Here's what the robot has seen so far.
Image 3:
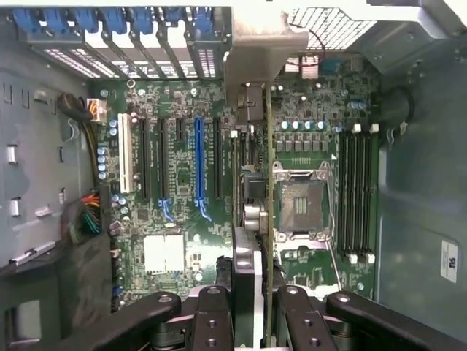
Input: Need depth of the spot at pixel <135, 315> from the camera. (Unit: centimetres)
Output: It's roughly 8.8 cm from the lens.
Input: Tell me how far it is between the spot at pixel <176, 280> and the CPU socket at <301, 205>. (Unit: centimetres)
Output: Approximately 17.0 cm.
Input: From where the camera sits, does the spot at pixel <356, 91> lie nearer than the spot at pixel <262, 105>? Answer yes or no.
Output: no
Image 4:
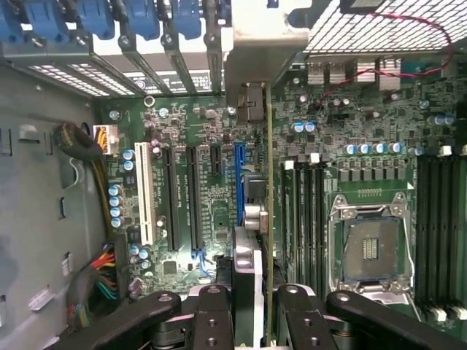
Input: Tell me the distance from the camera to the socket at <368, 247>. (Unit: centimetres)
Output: It's 26.1 cm away.
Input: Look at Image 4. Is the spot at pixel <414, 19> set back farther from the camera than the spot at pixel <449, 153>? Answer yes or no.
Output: no
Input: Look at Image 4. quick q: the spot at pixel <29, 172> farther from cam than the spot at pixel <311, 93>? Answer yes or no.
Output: no
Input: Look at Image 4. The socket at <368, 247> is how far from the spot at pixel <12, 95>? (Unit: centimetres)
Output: It's about 28.6 cm.
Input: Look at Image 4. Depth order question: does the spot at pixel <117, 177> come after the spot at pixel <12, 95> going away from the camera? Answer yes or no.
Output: yes
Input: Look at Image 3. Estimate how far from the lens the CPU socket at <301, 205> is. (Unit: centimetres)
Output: The camera is 33.2 cm from the CPU socket at <301, 205>.
